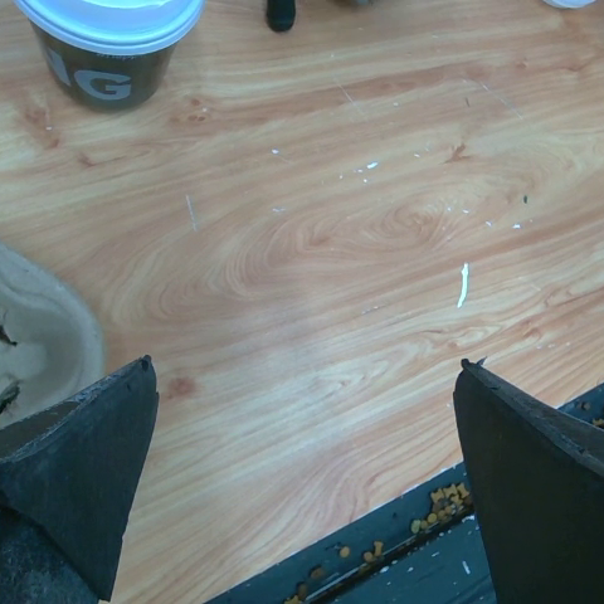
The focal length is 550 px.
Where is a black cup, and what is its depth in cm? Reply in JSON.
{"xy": [110, 82], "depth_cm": 27.6}
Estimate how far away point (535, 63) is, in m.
0.451
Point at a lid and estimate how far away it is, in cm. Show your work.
Position in the image: (121, 28)
Opposite edges: (40, 27), (190, 27)
Size in the image = 190 - 40 = 150 px
Physical size: about 6.4 cm
Distance = focal length * physical size / size in the image = 550 * 6.4 / 150 = 23.5 cm
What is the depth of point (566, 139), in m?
0.450
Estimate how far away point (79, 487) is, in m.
0.098
